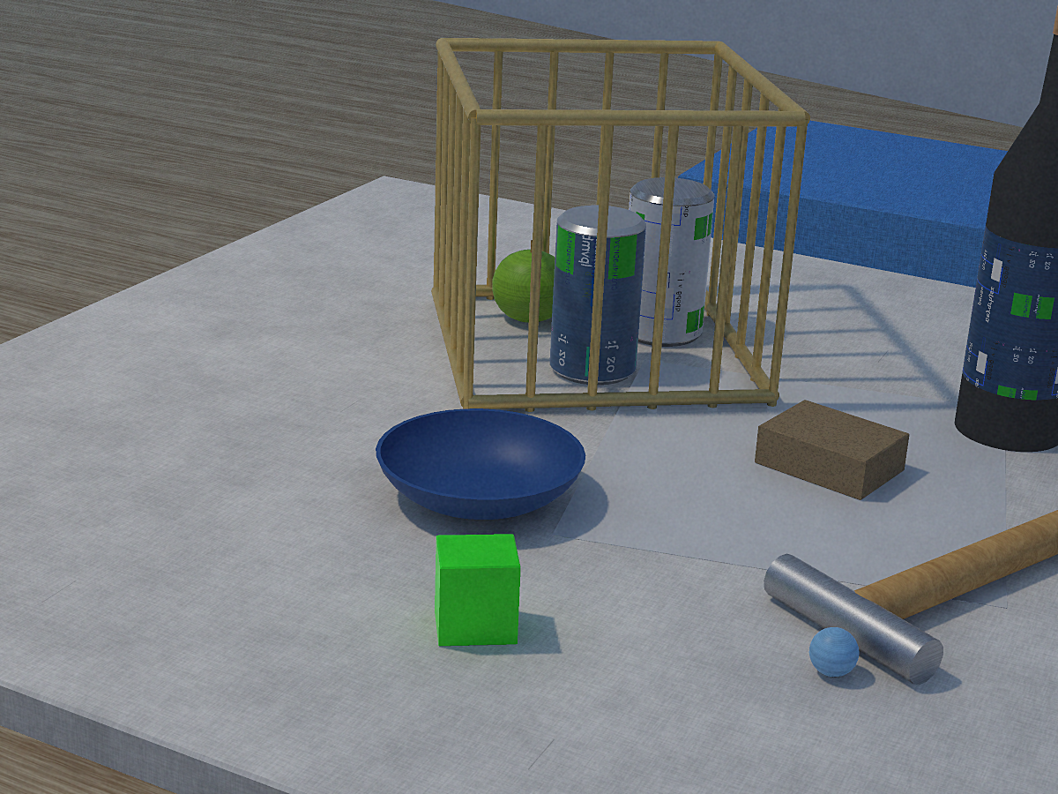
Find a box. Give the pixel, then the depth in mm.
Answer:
(831, 449), 1081 mm

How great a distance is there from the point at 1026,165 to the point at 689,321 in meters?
0.308

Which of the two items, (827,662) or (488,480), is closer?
(827,662)

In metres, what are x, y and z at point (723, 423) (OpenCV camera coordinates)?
(0.139, 0.019, 1.183)

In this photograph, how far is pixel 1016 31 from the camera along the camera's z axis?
179.42 inches

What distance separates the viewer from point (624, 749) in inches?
32.21

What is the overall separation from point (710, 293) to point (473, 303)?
0.968ft

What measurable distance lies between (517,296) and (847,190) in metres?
1.632

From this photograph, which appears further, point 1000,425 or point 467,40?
point 467,40

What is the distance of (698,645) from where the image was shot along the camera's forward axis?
0.909m

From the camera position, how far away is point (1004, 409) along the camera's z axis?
3.771ft

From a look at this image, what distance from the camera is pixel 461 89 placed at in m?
1.150

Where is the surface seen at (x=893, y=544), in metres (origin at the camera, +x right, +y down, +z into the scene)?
(0.226, 0.092, 1.025)

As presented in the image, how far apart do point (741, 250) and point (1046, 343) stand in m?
0.457

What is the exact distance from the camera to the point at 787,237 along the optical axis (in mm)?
1162

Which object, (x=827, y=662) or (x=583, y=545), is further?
(x=583, y=545)

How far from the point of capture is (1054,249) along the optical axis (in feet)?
3.603

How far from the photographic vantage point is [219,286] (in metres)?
1.399
